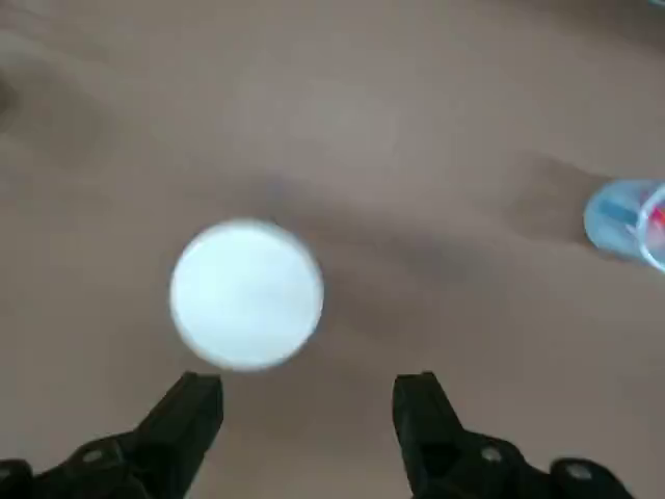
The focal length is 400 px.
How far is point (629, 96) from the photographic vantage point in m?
0.436

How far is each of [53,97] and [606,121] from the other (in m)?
0.621

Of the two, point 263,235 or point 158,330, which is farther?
point 158,330

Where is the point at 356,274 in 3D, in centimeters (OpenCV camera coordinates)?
(2.5, 2.5, 48.4)

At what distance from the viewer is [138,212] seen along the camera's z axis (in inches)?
18.69

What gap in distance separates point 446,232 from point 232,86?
293 mm

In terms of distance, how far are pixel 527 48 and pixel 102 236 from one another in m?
0.530

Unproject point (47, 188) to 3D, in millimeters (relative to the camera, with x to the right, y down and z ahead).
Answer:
(-342, -77, 472)

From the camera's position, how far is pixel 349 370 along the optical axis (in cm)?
50.9

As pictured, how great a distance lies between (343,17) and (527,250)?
1.096 ft

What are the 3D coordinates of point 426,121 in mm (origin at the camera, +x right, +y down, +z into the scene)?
(101, -148, 447)

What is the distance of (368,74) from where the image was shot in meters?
0.438

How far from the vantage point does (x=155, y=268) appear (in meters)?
0.488

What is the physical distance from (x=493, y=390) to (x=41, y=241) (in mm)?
591

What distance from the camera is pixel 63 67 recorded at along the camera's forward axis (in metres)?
0.444

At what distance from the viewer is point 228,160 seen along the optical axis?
46.0 centimetres

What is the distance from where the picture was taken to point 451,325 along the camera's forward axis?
49.4 cm

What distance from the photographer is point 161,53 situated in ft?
1.439

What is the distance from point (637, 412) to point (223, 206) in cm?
58.1

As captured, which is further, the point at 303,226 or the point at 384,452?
the point at 384,452

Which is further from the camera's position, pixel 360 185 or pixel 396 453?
pixel 396 453
